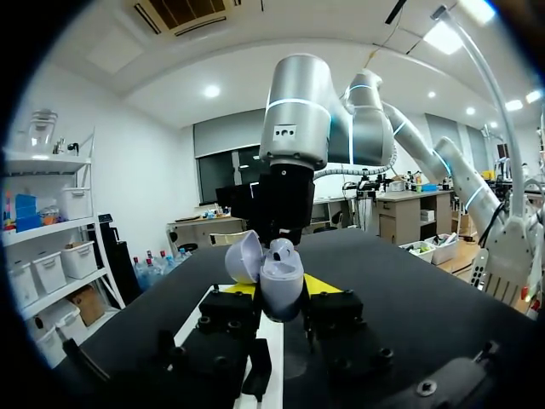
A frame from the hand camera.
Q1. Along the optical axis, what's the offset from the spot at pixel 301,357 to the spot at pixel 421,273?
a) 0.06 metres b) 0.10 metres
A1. b

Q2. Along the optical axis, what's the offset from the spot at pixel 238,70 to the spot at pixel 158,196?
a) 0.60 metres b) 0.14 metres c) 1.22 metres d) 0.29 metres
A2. a

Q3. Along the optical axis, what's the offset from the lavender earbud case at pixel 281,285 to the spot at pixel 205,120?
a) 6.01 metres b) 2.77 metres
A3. b

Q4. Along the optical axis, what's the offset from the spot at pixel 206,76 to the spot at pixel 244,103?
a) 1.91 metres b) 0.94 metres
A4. b

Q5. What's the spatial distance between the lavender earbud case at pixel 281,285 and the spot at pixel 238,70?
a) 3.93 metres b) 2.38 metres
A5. b

